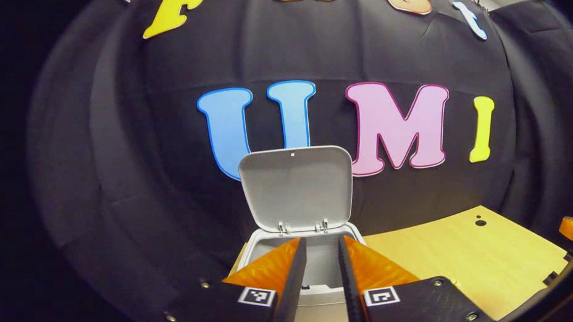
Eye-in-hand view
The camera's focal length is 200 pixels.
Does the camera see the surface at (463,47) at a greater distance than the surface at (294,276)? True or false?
True.
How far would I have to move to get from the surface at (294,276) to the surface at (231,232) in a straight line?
0.652 m.
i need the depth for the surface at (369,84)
0.488 m.
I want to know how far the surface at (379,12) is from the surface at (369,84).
0.325 m.
